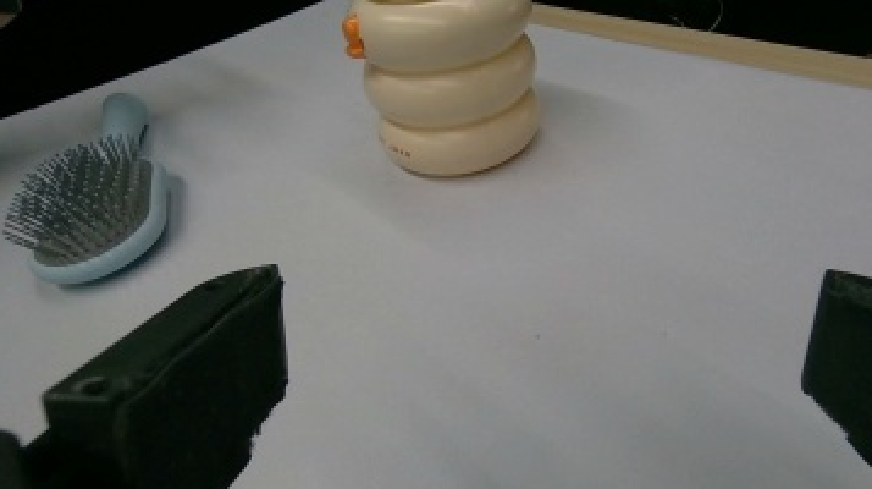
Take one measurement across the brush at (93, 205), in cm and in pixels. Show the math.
Physical span ~ 9.0 cm
Endpoints: (33, 263), (145, 157)
Span in pixels = sqrt((145 - 33)**2 + (263 - 157)**2) = 154 px
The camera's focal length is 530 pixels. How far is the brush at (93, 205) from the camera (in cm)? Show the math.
Depth = focal length * physical span / span in pixels = 530 * 9.0 / 154 = 31.0 cm
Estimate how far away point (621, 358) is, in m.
0.208
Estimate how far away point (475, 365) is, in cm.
21.5
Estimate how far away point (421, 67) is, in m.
0.269
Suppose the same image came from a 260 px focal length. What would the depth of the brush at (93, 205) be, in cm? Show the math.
Depth = focal length * physical span / span in pixels = 260 * 9.0 / 154 = 15.2 cm
